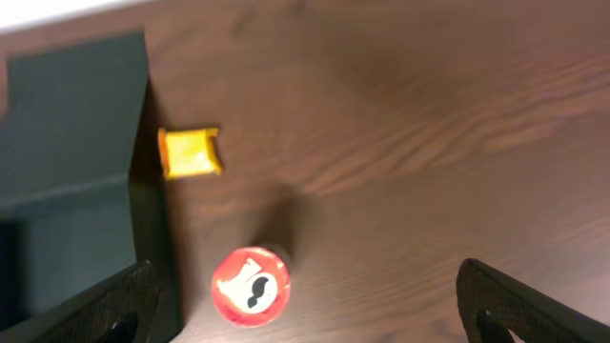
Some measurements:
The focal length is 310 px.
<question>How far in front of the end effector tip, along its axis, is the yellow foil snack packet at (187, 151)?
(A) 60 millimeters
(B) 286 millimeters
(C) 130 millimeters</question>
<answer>B</answer>
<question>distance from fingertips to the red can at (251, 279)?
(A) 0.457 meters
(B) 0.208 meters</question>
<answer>B</answer>
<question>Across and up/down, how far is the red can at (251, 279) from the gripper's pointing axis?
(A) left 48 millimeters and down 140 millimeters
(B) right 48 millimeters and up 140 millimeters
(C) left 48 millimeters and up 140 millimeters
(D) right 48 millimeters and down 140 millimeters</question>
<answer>A</answer>
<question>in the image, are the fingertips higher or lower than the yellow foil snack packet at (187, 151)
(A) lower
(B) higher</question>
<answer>A</answer>
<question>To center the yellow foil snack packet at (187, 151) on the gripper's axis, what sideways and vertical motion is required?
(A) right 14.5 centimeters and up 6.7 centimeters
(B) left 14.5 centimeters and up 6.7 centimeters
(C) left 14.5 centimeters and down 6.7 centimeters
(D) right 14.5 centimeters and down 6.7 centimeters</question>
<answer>C</answer>
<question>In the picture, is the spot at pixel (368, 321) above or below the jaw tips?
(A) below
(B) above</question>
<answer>A</answer>
